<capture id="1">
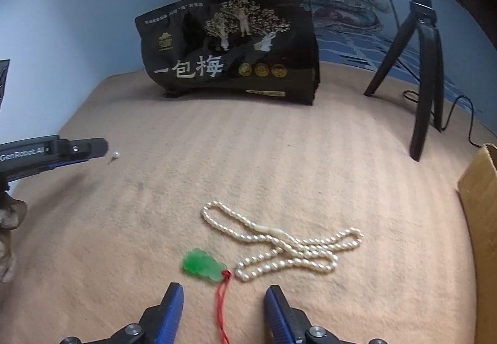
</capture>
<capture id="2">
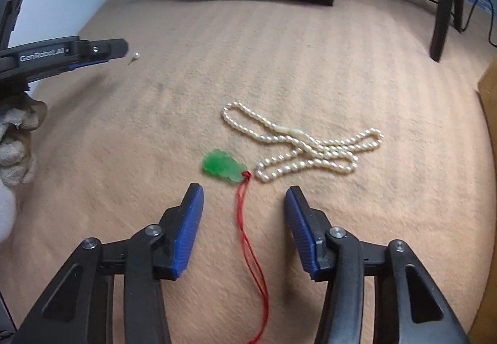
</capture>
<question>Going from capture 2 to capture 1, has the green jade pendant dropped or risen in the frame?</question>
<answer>Dropped.</answer>
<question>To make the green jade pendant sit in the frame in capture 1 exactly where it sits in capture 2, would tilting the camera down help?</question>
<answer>Yes.</answer>
